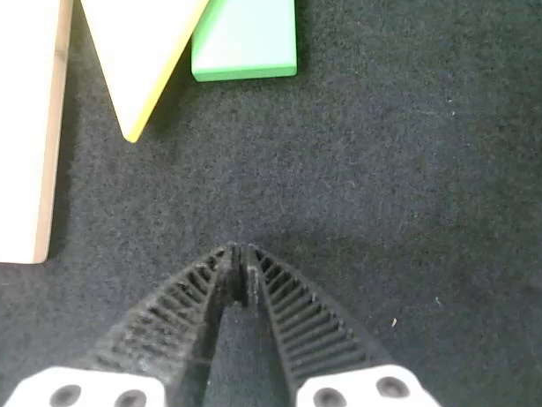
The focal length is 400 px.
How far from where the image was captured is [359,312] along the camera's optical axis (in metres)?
0.140

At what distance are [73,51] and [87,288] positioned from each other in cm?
8.7

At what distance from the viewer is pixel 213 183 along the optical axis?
5.66 inches

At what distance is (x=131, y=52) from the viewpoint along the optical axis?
138mm

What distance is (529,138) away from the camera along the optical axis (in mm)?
142

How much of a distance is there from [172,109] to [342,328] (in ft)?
0.320

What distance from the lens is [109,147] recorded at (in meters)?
0.145

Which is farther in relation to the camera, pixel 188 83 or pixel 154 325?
pixel 188 83

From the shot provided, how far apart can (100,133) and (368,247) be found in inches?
4.14

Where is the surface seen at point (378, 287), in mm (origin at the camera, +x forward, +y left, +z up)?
(140, -37, -29)

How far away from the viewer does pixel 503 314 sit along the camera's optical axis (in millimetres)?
139

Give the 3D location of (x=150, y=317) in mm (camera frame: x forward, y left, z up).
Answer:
(94, 28, -27)

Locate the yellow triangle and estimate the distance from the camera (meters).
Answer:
[138, 46], 0.138 meters

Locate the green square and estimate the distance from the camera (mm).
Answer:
(245, 33), 140 mm

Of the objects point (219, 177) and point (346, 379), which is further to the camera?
point (219, 177)

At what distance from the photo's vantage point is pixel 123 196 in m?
0.144

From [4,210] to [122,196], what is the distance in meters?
0.038

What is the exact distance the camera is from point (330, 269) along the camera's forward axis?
14.1 centimetres
